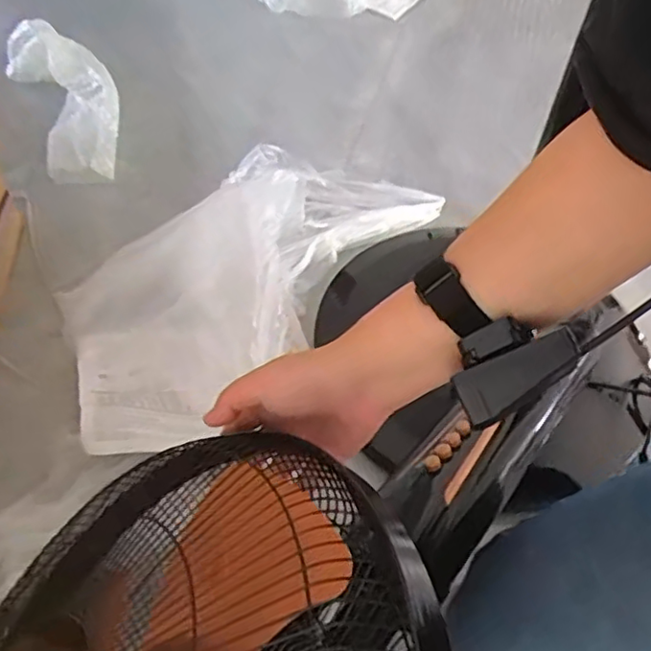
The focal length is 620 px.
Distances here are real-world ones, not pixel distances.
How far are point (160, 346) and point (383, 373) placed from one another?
38.1cm

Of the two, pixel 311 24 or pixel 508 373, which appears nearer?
pixel 508 373

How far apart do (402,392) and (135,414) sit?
331 millimetres

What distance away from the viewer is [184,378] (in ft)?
2.253

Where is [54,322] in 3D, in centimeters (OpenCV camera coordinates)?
(-33.2, -0.3, 77.4)

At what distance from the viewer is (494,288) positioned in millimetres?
349

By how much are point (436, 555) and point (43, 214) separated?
0.740 m

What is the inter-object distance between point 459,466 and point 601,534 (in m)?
0.115

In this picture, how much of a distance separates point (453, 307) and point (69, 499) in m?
0.393

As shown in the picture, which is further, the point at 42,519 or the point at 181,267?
the point at 181,267

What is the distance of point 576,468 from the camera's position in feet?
2.188

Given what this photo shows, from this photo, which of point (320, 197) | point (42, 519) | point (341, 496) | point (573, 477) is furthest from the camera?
point (320, 197)

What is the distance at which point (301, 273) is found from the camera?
0.800 meters

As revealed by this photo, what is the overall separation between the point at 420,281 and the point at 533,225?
2.92 inches

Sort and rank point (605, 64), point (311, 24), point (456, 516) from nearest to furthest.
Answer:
point (605, 64), point (456, 516), point (311, 24)

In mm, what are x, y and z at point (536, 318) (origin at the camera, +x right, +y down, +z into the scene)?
(121, -4, 353)

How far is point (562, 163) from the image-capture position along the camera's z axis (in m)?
0.344

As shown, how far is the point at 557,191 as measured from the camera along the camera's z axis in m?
0.342

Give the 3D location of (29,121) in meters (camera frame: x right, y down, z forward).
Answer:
(-0.513, -0.353, 1.102)

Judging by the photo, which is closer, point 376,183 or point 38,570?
point 38,570

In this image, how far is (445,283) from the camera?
0.364 meters

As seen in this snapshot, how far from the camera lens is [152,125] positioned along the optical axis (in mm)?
1098

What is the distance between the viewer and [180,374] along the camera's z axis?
2.258 ft
